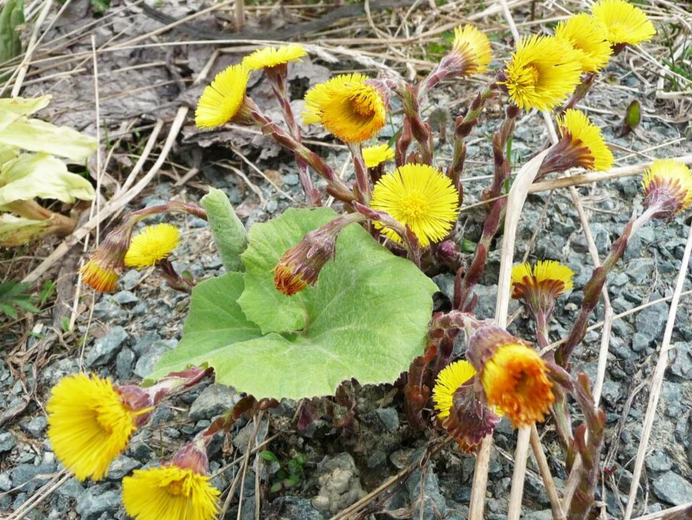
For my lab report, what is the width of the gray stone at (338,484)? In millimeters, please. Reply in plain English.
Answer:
The width across the gray stone at (338,484) works out to 16 mm.
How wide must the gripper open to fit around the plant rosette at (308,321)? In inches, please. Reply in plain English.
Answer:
Side to side, the width of the plant rosette at (308,321) is about 3.1 in.
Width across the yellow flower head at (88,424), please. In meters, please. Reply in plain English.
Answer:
The breadth of the yellow flower head at (88,424) is about 0.028 m.
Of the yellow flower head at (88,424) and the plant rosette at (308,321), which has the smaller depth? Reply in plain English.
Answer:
Of the yellow flower head at (88,424) and the plant rosette at (308,321), the camera is closer to the yellow flower head.
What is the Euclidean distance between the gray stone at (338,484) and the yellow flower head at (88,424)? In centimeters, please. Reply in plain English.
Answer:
The yellow flower head at (88,424) lies at a distance from the gray stone at (338,484) of about 9.2 cm.
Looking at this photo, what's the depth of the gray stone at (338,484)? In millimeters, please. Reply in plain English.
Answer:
The gray stone at (338,484) is at a depth of 320 mm.
